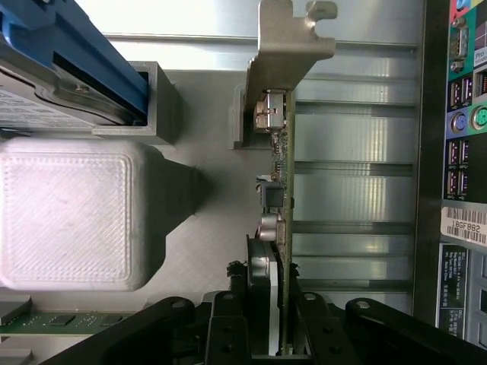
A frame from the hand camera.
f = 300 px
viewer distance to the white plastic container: 2.1 inches
